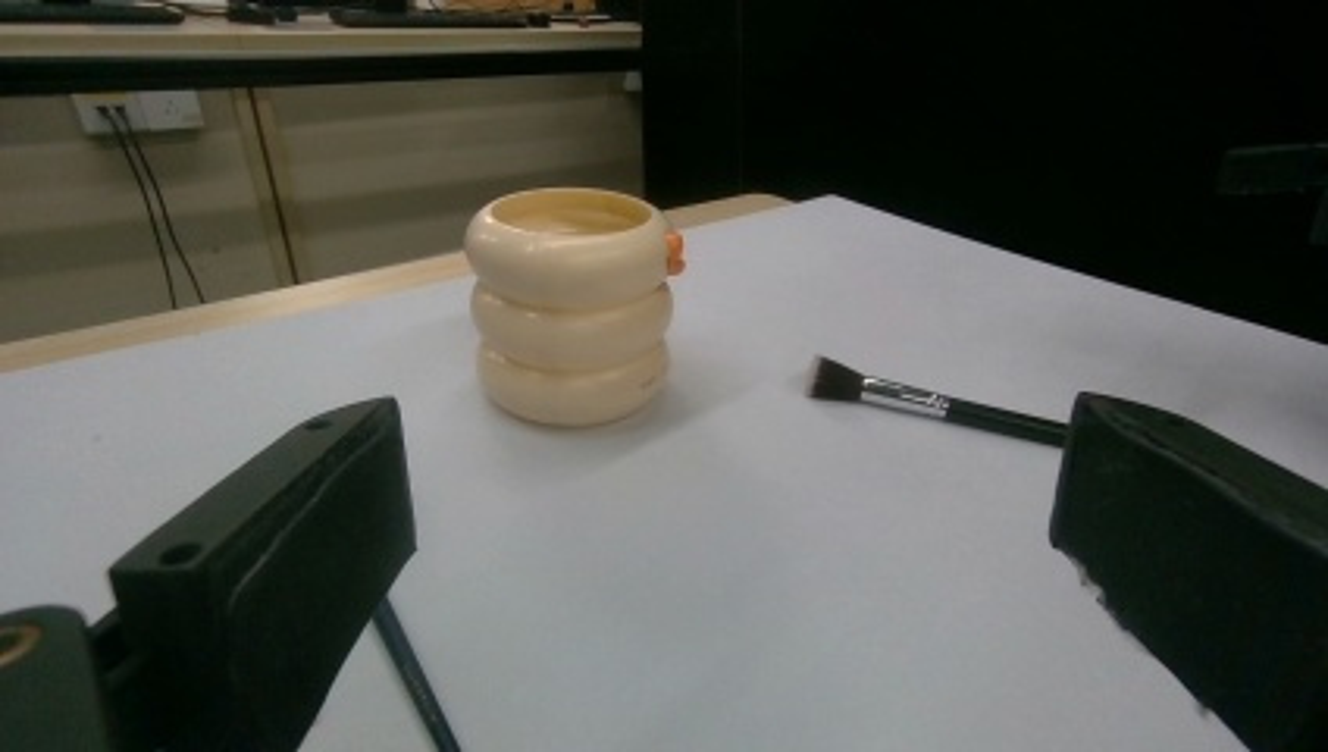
I'm trying to tell which is farther from the camera, the cup or the thin brush. Answer: the thin brush
Hey, how wide's the cup? Use centimetres. No need to be exact. Answer: 10 cm
